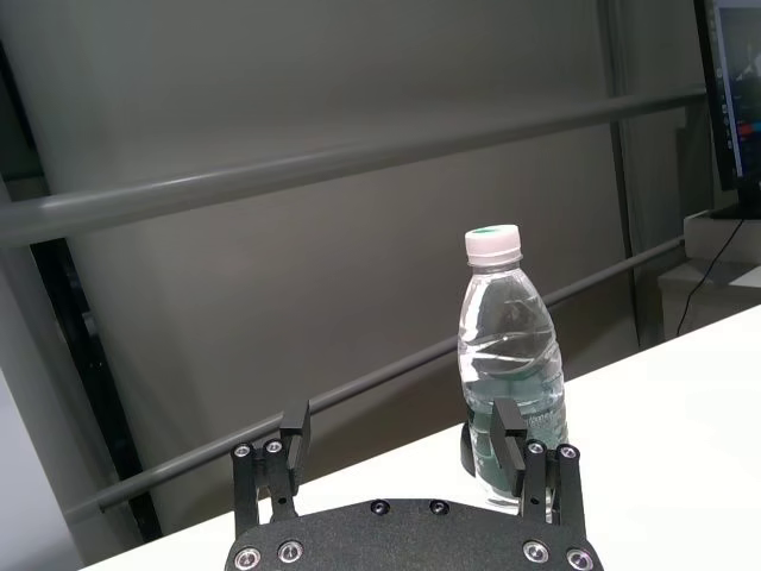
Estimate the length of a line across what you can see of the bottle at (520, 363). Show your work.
True size ≈ 5.8 cm
Edges: (460, 373), (560, 357)
Size in the image = sqrt((560 - 460)^2 + (373 - 357)^2) = 101 px
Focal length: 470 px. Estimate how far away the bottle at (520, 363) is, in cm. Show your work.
Depth = focal length * true size / size in the image = 470 * 5.8 / 101 = 27.0 cm
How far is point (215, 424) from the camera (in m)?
0.81
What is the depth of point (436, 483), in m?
0.40
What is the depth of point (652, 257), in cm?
110.8
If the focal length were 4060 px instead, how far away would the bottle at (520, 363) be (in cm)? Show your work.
Depth = focal length * true size / size in the image = 4060 * 5.8 / 101 = 233.1 cm
